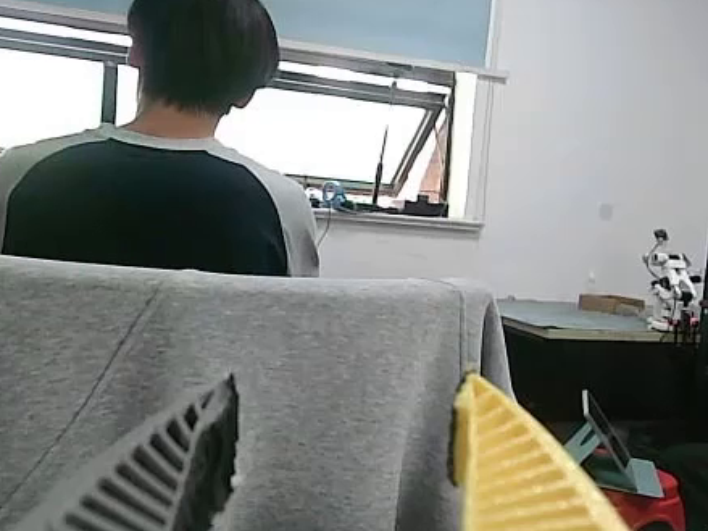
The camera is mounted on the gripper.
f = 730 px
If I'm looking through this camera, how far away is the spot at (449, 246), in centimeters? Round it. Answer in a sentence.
The camera is separated from the spot at (449, 246) by 221 cm.
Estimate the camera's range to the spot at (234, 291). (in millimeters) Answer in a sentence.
From the viewpoint of this photo, the spot at (234, 291) is 452 mm away.
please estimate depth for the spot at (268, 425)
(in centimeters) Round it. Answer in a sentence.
From where the picture was taken, the spot at (268, 425) is about 47 cm away.
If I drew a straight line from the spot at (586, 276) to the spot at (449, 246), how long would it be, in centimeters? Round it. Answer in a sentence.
In the real scene, the spot at (586, 276) and the spot at (449, 246) are separated by 48 cm, point to point.
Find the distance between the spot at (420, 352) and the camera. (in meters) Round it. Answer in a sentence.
From the viewpoint of this photo, the spot at (420, 352) is 0.52 m away.
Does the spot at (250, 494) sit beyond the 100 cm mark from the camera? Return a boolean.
False
